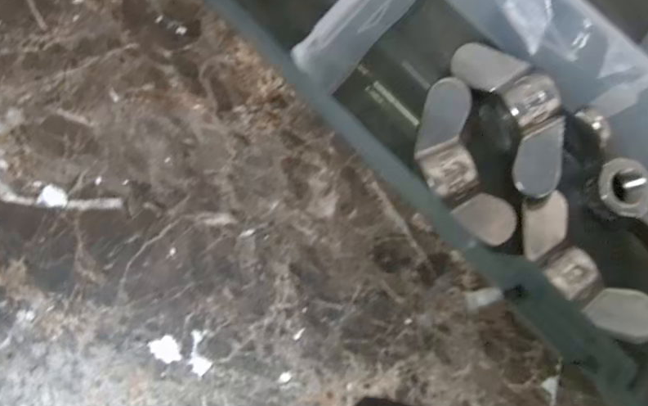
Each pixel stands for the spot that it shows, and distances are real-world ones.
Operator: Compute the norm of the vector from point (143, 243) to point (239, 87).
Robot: 6.1 centimeters.
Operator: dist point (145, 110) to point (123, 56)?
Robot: 2.1 centimeters.
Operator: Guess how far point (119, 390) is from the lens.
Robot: 19.9 centimeters.
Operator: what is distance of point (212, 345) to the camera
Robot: 19.7 centimeters.
